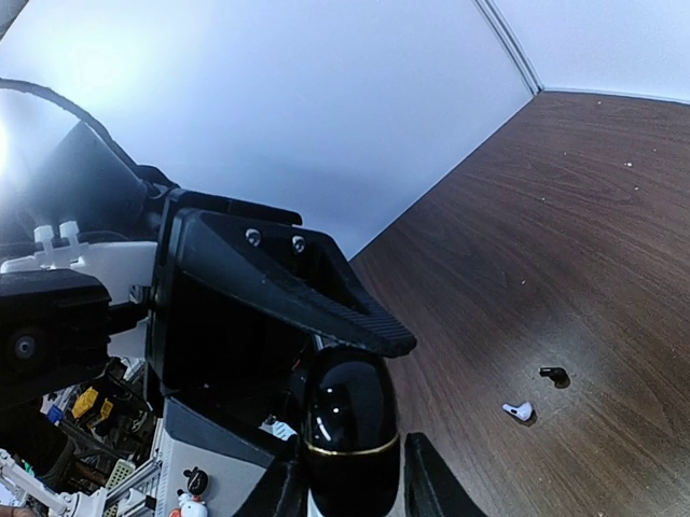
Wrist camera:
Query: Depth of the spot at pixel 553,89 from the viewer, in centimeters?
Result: approximately 67.1 centimeters
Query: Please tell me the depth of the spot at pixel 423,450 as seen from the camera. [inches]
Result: approximately 3.1 inches
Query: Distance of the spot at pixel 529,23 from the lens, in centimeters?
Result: approximately 59.7 centimeters
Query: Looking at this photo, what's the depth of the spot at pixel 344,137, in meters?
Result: approximately 0.711 meters
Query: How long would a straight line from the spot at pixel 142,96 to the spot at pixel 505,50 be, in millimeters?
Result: approximately 793 millimeters
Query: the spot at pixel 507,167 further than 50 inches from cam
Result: no
